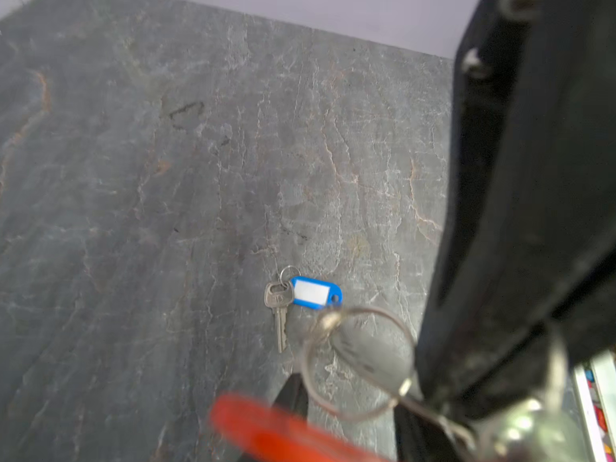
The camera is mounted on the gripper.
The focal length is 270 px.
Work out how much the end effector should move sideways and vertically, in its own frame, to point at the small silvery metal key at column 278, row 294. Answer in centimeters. left: 5.3 cm / down: 5.3 cm
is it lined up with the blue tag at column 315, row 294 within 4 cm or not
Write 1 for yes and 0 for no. 0
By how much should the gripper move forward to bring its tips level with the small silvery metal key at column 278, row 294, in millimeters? about 119 mm
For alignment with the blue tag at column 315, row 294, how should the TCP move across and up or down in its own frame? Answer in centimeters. left: 2.2 cm / down: 5.3 cm
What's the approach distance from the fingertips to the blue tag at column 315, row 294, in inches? about 4.7 in
